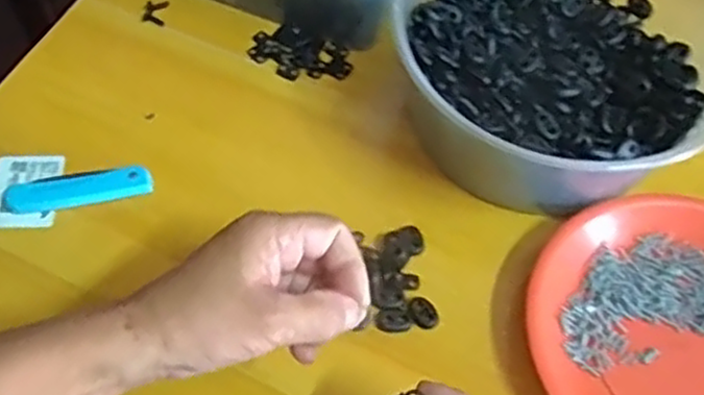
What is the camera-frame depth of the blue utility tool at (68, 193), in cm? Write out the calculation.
Edges: (1, 205), (152, 176)
Physical span across the line of sight ~ 10.8 cm
Apparent span = sqrt((152 - 1)**2 + (205 - 176)**2) = 154 px
Focal length ~ 740 px
Depth = focal length * physical span / apparent span = 740 * 10.8 / 154 = 51.9 cm
